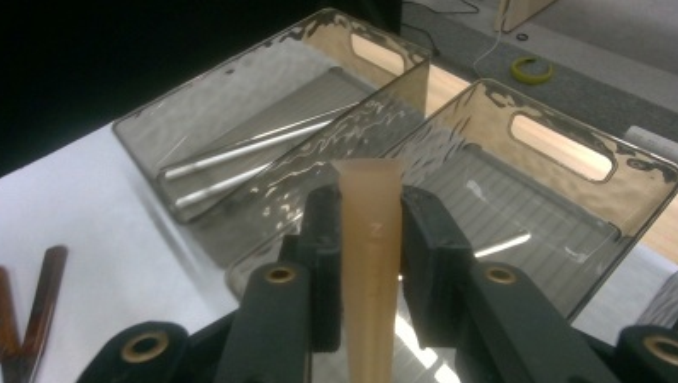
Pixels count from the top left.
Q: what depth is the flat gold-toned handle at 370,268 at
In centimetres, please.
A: It's 8.7 centimetres away.
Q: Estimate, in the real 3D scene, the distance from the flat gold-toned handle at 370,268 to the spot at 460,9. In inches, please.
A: The distance is about 80.2 inches.
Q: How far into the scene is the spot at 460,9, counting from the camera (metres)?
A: It's roughly 1.809 metres from the lens.
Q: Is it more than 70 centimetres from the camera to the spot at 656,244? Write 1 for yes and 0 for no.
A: 0
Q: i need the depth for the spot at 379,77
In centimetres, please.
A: Its depth is about 42.5 centimetres.
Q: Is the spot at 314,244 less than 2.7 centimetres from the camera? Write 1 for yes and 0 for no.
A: 0
